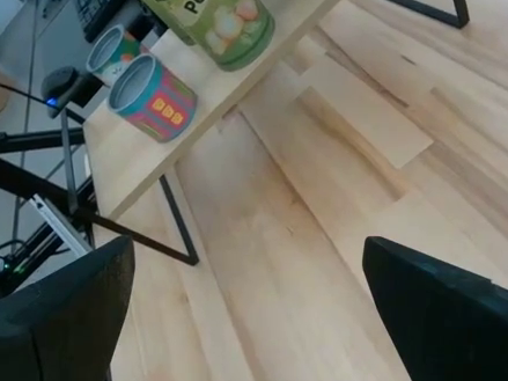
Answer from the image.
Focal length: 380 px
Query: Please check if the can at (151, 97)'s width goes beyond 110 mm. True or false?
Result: False.
